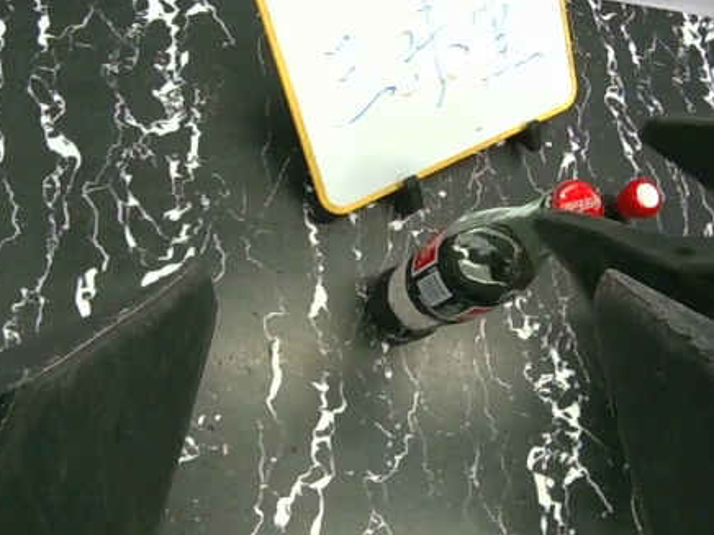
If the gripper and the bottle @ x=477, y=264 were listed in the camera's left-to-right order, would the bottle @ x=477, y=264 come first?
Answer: no
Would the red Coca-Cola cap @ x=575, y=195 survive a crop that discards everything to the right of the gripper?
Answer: no
